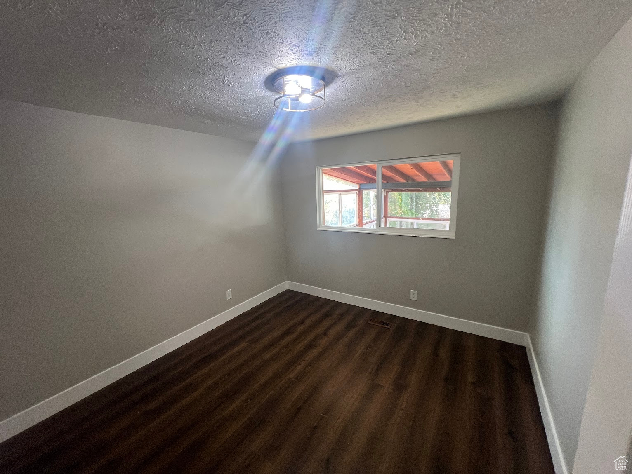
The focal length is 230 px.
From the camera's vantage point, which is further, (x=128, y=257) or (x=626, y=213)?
(x=128, y=257)

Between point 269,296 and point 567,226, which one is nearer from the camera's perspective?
point 567,226

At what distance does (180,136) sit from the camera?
243cm

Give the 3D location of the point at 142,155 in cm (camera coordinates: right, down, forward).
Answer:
(-162, -76, 218)

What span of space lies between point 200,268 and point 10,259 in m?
1.34

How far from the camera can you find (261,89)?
59.9 inches

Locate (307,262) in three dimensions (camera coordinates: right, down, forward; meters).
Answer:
(-0.13, 0.40, 3.68)

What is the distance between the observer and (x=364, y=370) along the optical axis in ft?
6.97

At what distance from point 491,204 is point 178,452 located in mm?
3207

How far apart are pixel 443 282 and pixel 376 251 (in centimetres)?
83

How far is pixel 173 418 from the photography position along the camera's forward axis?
172 centimetres

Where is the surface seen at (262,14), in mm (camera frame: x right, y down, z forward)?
(-199, -821, 859)

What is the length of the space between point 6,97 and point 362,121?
2.60m

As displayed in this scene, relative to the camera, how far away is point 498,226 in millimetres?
2271

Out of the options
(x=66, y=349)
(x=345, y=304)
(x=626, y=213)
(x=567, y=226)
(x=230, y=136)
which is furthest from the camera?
(x=345, y=304)

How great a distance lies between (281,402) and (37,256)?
2.08 metres

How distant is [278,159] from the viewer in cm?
355

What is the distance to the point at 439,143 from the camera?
96.2 inches

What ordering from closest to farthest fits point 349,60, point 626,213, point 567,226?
point 626,213 → point 349,60 → point 567,226

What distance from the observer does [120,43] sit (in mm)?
1001

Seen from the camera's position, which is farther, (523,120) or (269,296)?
(269,296)

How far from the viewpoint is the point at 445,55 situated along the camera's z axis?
1.18 meters

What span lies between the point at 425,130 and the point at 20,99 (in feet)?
10.6
